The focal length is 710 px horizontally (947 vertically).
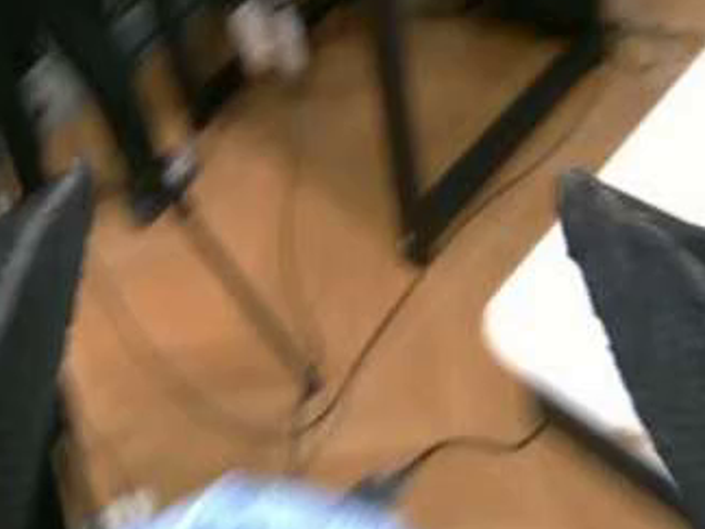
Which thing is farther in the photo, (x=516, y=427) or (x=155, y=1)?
(x=155, y=1)

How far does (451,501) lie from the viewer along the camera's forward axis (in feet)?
4.083

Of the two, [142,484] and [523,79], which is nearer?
[142,484]

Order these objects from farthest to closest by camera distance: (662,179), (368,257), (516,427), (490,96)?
(490,96)
(368,257)
(516,427)
(662,179)

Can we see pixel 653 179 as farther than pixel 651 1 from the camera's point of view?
No

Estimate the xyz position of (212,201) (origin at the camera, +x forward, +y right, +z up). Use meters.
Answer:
(1.929, -0.393, 0.135)

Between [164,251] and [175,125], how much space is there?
467 mm

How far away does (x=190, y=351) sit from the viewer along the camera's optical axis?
1.588 meters

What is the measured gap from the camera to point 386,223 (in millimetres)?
1717

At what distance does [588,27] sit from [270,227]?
910mm

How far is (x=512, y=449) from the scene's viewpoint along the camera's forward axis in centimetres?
128.2

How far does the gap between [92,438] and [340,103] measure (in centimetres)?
103.8

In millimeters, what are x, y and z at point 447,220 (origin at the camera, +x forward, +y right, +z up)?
(1639, 209, 79)

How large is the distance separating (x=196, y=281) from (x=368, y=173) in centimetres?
49.4

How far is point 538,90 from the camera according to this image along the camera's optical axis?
181.5 cm

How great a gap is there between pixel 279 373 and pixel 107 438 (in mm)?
387

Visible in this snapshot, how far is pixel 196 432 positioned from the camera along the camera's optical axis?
1443 mm

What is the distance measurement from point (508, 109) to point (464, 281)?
1.383ft

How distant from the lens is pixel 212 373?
1.538 metres

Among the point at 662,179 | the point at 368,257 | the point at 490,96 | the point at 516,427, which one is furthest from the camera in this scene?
the point at 490,96

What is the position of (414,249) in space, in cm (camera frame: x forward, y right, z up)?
(157.2, 13.1, 3.0)

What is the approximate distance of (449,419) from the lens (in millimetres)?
1347

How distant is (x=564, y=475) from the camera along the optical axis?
1.230 meters
